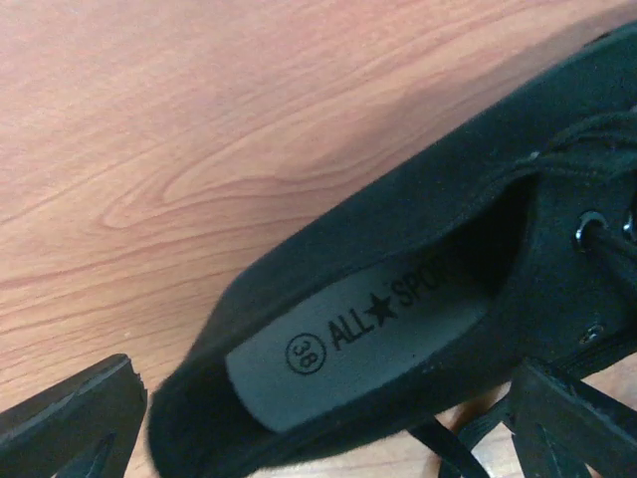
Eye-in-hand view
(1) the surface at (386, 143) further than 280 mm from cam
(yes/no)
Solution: No
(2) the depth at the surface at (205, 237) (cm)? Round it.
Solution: About 15 cm
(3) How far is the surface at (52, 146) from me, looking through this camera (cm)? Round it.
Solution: About 16 cm
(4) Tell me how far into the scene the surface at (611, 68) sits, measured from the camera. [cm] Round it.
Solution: About 13 cm
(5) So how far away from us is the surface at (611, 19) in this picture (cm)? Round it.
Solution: About 16 cm
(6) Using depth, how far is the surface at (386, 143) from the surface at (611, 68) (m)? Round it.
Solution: About 0.08 m
